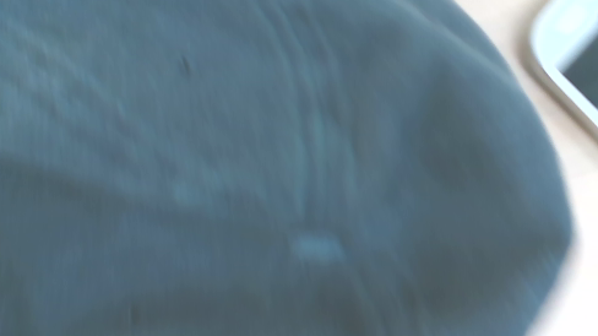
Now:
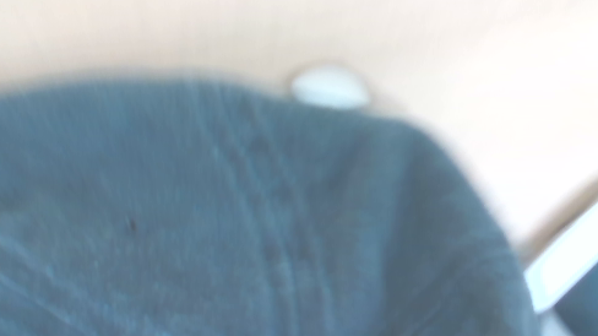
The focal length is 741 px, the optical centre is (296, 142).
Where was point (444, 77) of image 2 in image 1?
out of view
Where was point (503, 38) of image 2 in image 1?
out of view
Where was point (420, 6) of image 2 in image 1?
out of view
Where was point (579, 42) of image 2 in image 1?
out of view
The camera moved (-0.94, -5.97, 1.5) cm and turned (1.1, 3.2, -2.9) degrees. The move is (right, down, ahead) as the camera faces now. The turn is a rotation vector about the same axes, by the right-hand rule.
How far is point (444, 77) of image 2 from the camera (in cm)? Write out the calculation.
In image 1: out of view, so can't triangulate
Depth by eye ≈ 23.4 cm
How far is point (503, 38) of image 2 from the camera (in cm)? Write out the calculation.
In image 1: out of view, so can't triangulate
Depth by eye ≈ 23.6 cm
